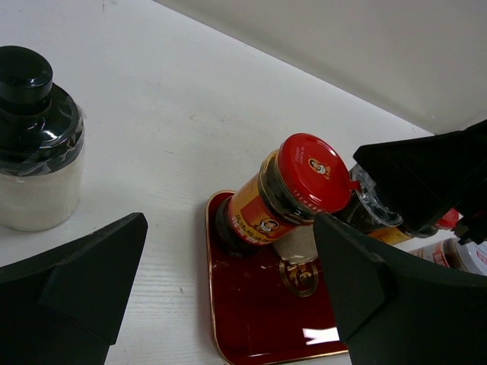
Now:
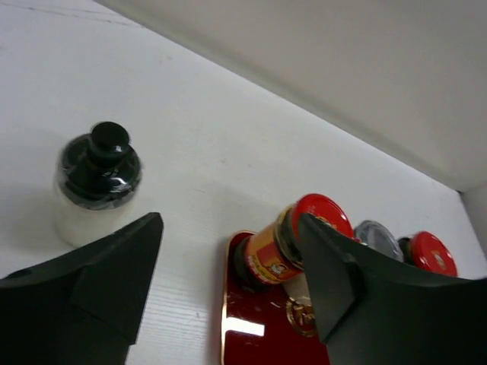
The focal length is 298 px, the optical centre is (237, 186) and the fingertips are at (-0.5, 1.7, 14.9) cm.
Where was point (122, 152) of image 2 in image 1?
[43, 88]
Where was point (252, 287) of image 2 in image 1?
[239, 251]
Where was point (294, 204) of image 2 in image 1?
[278, 149]
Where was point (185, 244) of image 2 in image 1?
[157, 213]
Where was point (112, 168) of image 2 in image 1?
[36, 116]
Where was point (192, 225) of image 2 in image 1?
[163, 191]
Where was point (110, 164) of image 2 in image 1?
[33, 111]
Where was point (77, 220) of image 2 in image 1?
[6, 193]
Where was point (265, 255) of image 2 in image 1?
[251, 213]
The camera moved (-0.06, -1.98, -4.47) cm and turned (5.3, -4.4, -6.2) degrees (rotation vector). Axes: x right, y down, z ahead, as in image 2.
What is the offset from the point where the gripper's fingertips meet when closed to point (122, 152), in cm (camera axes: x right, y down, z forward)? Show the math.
Same point in image 1: (43, 88)
Lens distortion: small
Corrected for the turn = (43, 88) rotated by (-5.3, 4.4, 6.2) degrees = (88, 104)
Parallax in y = 104 − 152 = -48 px
Pixels from centre = 104 − 186 = -82 px
Depth = (focal length × move down − pixels from centre × move ahead) ÷ parallax = (298 × (-1.98) − (-82) × (-4.47)) ÷ (-48) = (-590.04 − 366.54) ÷ (-48) = -956.58 ÷ (-48) = 19.9 cm
Right of the camera = (x − centre x) × depth ÷ focal length = (122 − 237) × 19.9 ÷ 298 = -7.7 cm
Down from the camera = (y − centre y) × depth ÷ focal length = (152 − 186) × 19.9 ÷ 298 = -2.3 cm
Offset = (right, down, depth) − fingertips = (-7.7, -2.3, 19.9) − (-0.5, 1.7, 14.9) = (-7.2, -4.0, 5.0) cm
If I closed now, would that point be between the fingertips? no
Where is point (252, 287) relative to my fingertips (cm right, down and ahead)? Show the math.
Same point in image 1: (239, 251)
Lens distortion: small
Corrected for the turn = (239, 251) rotated by (-5.3, 4.4, 6.2) degrees = (253, 282)
Parallax in y = 282 − 287 = -5 px, too small to triangulate
Estimated depth ≈ 32.5 cm
Right of the camera = (x − centre x) × depth ÷ focal length = (252 − 237) × 32.5 ÷ 298 = 1.6 cm
Down from the camera = (y − centre y) × depth ÷ focal length = (287 − 186) × 32.5 ÷ 298 = 11.0 cm
Offset = (right, down, depth) − fingertips = (1.6, 11.0, 32.5) − (-0.5, 1.7, 14.9) = (2.1, 9.3, 17.6) cm
If I closed now, would that point be between the fingertips? no
